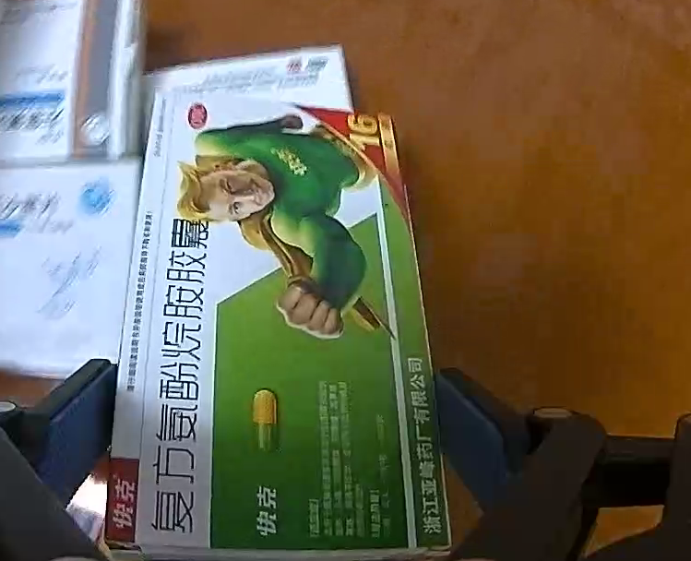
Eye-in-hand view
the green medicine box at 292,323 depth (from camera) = 14.5 centimeters
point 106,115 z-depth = 19.5 centimeters
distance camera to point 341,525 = 11.9 centimeters
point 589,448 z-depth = 8.9 centimeters
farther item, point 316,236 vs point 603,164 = point 603,164
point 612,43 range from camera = 26.1 centimeters
